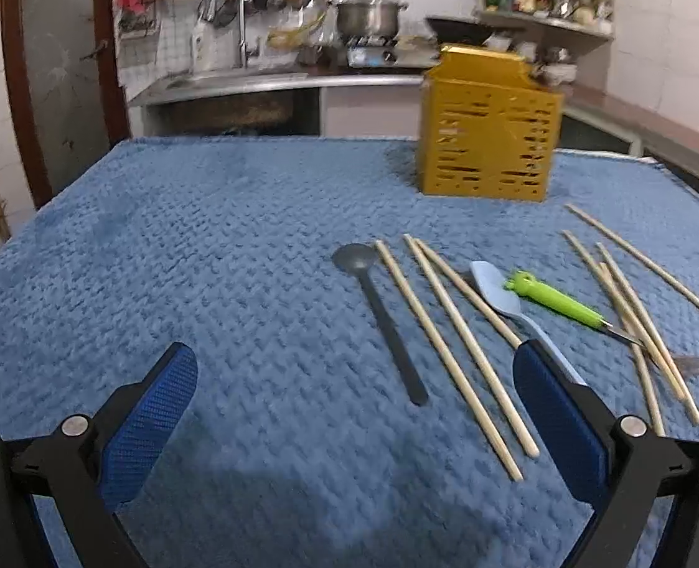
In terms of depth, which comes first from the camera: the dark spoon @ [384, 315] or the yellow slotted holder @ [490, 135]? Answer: The dark spoon.
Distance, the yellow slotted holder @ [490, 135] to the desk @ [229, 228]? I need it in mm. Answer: ~287 mm.
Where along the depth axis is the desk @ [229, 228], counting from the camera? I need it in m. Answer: ~0.351 m.
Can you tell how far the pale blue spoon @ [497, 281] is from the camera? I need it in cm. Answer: ~28.2 cm.
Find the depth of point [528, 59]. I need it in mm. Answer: ~1609 mm.
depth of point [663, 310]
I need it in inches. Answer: ~10.0 in.
